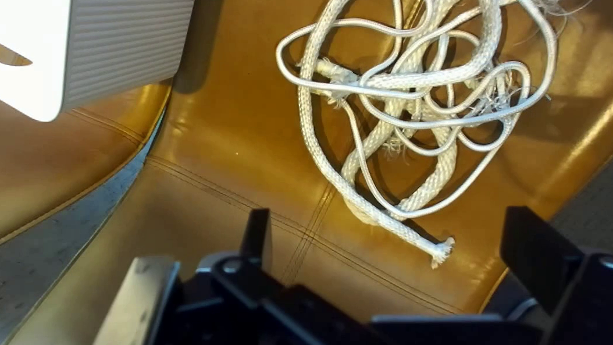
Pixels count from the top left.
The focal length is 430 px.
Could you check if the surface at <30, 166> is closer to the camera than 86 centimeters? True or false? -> true
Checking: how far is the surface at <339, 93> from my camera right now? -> approximately 42.6 centimeters
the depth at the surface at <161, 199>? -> approximately 48.7 centimeters
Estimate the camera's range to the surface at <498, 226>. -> approximately 44.5 centimeters
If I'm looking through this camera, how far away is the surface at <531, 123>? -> approximately 40.2 centimeters
